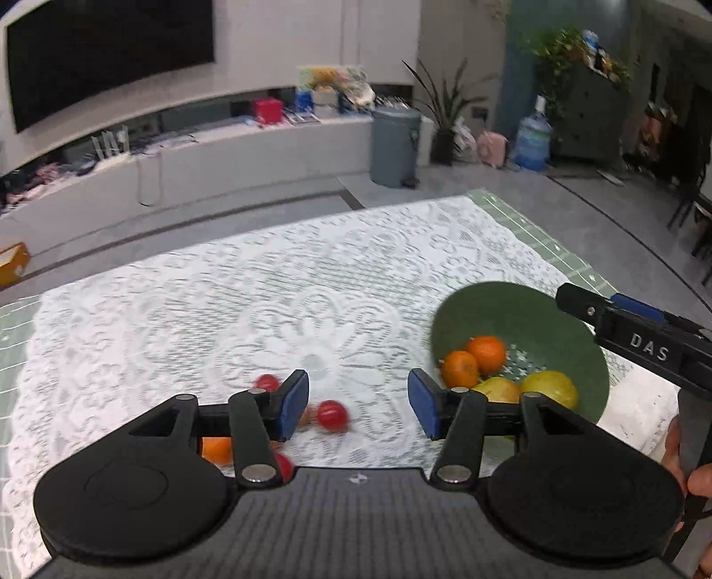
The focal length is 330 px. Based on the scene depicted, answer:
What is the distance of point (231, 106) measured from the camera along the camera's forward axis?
59.96 inches

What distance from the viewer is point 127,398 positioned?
11.78 inches

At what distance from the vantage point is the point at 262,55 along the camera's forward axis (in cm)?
135.8

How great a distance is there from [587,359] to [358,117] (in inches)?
67.20

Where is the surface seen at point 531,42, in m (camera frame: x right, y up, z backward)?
(1.322, 1.937, -1.710)

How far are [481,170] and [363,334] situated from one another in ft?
6.589

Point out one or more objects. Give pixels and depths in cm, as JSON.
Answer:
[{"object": "orange", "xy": [216, 450], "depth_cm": 24.6}, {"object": "green colander bowl", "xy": [499, 307], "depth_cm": 35.9}]

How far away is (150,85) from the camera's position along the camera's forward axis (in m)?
1.197

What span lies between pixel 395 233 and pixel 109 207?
1.554 metres

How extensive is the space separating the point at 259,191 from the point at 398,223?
1239 mm

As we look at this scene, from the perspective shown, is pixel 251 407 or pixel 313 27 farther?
pixel 313 27

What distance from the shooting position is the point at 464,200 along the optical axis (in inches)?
26.64

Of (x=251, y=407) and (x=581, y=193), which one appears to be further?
(x=581, y=193)

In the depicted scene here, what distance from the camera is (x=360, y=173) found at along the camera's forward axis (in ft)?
5.892

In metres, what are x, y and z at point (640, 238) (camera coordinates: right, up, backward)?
(1.874, 0.391, -1.578)

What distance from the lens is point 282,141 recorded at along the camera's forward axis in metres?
1.512

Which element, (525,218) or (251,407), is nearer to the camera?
(251,407)

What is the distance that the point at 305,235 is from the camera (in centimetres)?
54.6
